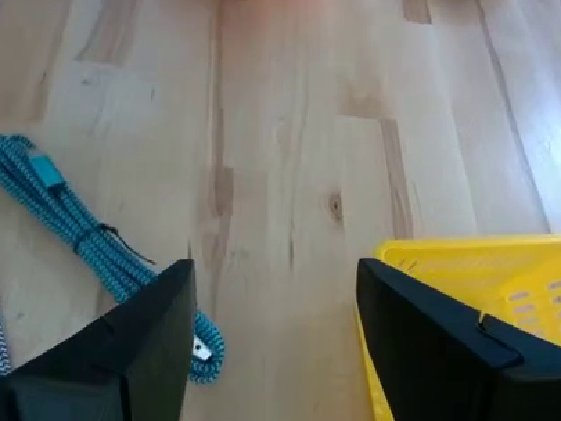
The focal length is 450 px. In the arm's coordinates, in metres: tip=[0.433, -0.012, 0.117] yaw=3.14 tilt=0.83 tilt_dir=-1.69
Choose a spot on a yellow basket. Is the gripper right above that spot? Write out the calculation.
Yellow basket: pixel (528, 279)
Going straight down, the gripper lands at: (233, 361)
Error right in the picture ~ 0.155 m
Error up in the picture ~ 0.041 m
Picture right, in the arm's axes = (cos(yaw), sin(yaw)) = (cos(3.14), sin(3.14)) = (-1.000, 0.002)
Picture up, in the arm's axes = (-sin(yaw), cos(yaw)) = (-0.002, -1.000)
Move = error right * picture right + error up * picture up = 0.155 * (-1.000, 0.002) + 0.041 * (-0.002, -1.000) = (-0.155, -0.041) m
Target = tip + move = (0.433, -0.012) + (-0.155, -0.041) = (0.278, -0.053) m
Length of the move = sqrt((-0.155)**2 + (-0.041)**2) = 0.160 m
Lined up (within 0.02 m)? 0.160 >= 0.02, so no
